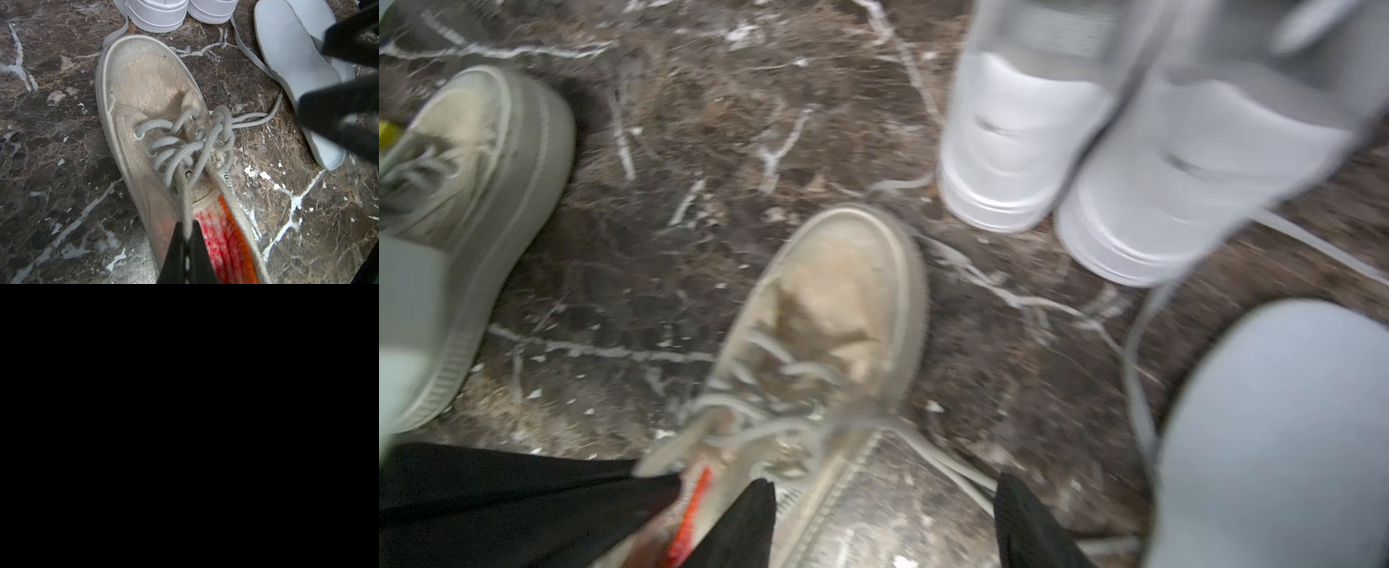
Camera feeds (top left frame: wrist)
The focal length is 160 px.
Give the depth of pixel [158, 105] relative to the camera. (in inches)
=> 5 inches.
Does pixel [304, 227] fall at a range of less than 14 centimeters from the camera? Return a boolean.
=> False
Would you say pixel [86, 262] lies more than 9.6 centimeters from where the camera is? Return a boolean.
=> True
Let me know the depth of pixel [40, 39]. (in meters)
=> 0.15 meters.
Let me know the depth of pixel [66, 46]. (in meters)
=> 0.16 meters.
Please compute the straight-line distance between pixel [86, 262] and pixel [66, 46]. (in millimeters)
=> 195 millimeters.
